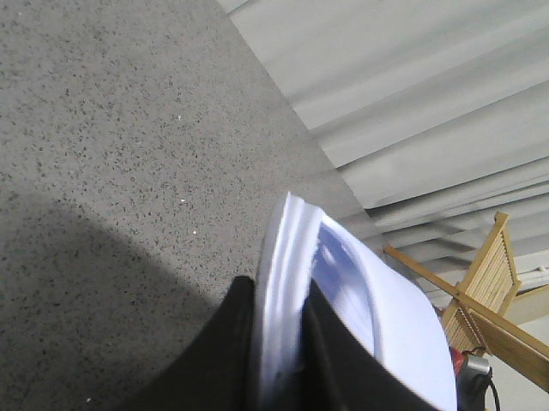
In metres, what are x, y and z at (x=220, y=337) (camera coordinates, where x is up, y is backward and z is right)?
(-0.029, -0.081, -0.011)

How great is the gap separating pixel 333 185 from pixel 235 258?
1.378ft

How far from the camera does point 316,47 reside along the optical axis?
630 millimetres

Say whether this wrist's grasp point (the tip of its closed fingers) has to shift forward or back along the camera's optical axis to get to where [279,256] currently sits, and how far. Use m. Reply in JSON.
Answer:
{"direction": "back", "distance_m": 0.019}

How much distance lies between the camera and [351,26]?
1.989ft

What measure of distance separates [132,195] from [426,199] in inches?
31.96

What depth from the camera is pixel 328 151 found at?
78.7 cm

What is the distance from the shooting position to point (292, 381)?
0.283 ft

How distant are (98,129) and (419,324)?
229 mm

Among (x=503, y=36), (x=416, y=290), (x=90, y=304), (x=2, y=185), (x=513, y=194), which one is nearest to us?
(x=416, y=290)

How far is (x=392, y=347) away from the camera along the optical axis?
13.5 centimetres

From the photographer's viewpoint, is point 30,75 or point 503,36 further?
point 503,36

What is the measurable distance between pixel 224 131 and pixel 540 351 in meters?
0.75

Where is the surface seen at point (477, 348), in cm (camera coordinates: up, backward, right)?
(-41.1, -109.6, 52.0)

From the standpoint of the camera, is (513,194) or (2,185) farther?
(513,194)

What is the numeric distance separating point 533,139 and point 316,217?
32.78 inches

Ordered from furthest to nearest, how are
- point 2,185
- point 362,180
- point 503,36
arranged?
1. point 362,180
2. point 503,36
3. point 2,185

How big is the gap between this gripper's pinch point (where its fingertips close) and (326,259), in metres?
0.05

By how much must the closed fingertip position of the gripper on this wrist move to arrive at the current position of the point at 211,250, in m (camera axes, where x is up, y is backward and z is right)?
(-0.020, -0.244, -0.054)

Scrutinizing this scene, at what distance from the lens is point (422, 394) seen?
14.0 cm

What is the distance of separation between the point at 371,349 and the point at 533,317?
1.73 meters

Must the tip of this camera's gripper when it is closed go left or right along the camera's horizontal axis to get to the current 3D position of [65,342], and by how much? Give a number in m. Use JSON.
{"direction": "left", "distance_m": 0.107}

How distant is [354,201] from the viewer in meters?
0.90

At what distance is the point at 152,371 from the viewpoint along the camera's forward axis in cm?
26.4

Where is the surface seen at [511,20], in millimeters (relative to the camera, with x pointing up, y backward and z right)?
(228, -580, 322)

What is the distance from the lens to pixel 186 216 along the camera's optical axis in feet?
1.12

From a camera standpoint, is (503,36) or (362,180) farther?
(362,180)
